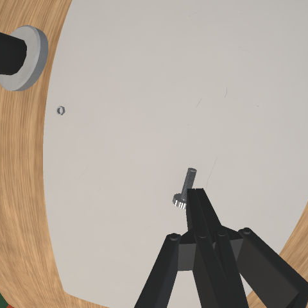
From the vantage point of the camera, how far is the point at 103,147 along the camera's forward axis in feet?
0.67

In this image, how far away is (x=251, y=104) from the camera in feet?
0.57

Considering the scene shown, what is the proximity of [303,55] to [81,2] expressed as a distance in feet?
0.93

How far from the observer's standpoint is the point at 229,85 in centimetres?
17.3

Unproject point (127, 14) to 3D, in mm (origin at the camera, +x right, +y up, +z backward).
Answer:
(-33, 156, -163)

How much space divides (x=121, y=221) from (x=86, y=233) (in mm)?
65

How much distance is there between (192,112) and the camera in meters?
0.18

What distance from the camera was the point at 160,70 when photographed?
177mm

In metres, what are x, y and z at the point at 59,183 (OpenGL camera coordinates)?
(-0.127, -0.040, -0.222)

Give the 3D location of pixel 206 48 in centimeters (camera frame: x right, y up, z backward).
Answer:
(5.4, 11.2, -16.5)

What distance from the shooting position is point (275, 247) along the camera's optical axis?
0.718 feet

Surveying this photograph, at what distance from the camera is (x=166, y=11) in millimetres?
158

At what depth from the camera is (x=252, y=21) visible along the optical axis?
0.490 ft

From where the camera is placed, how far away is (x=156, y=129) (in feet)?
0.63

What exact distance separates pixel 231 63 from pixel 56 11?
23.1 centimetres

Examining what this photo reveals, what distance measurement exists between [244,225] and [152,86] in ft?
0.69

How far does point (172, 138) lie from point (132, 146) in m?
0.04
